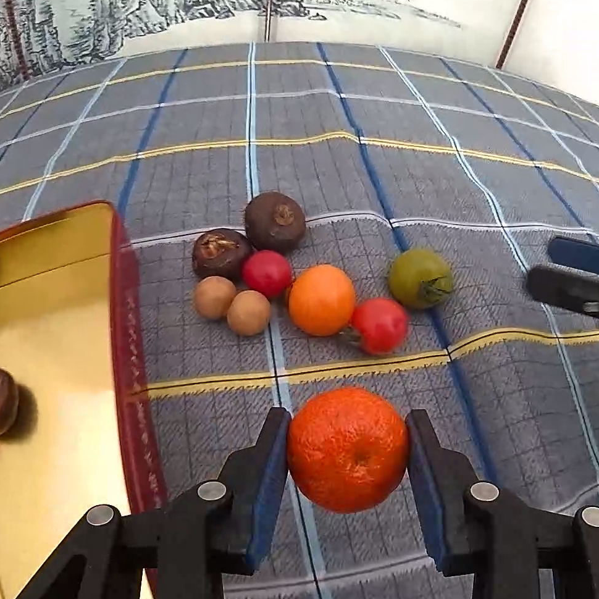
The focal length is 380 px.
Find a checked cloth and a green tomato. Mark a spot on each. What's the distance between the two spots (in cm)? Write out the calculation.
Checked cloth: at (469, 199), depth ~ 30.9 cm
Green tomato: at (420, 279), depth ~ 21.4 cm
Difference in the image plane ~ 10.4 cm
Depth difference = 30.9 - 21.4 = 9.5 cm
Distance = sqrt(difference in the image plane**2 + depth difference**2) = sqrt(10.4**2 + 9.5**2) = 14.1 cm
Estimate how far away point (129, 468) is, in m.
0.12
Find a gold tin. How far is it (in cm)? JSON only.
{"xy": [36, 285], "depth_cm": 19.9}
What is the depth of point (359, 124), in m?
0.35
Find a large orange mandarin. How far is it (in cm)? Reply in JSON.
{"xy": [348, 449], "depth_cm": 9.9}
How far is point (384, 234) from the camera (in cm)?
26.4
